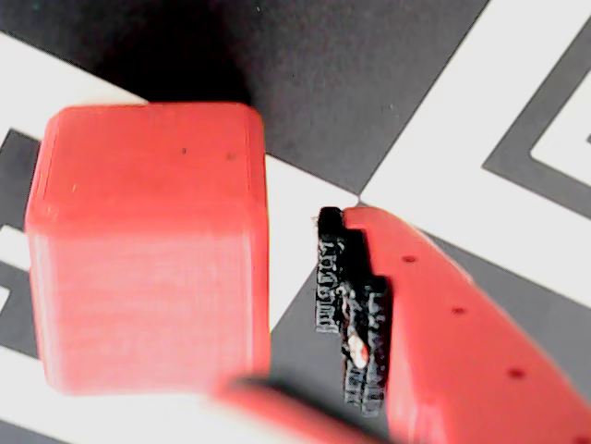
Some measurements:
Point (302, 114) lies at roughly 6.6 cm from the camera.
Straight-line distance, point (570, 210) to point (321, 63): 3.6 cm.
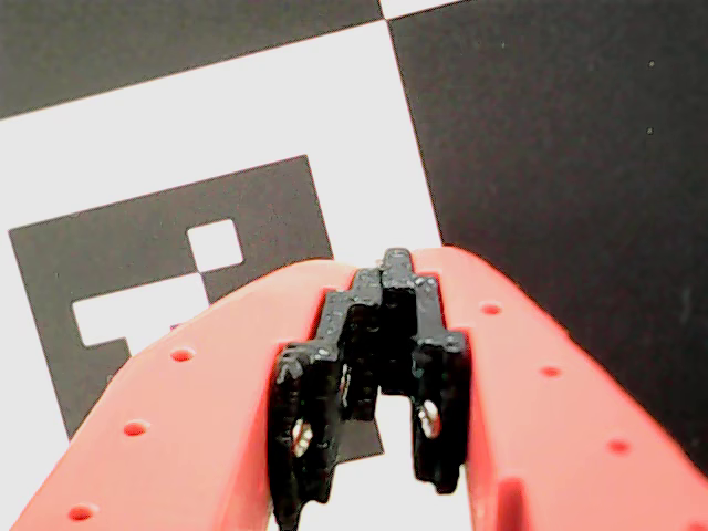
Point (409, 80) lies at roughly 8.4 cm from the camera.
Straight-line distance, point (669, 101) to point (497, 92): 2.1 cm.
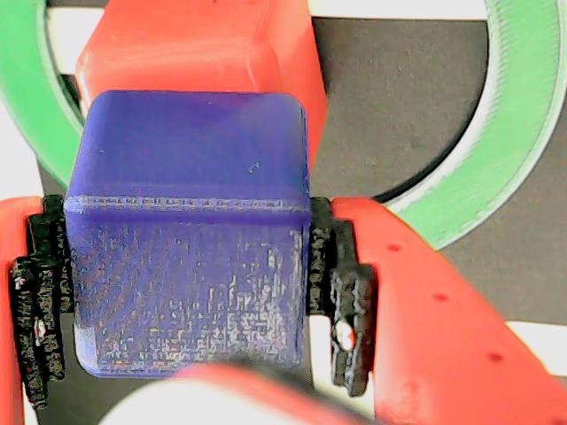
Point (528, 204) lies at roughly 7.2 cm from the camera.
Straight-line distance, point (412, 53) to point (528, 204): 2.4 cm.
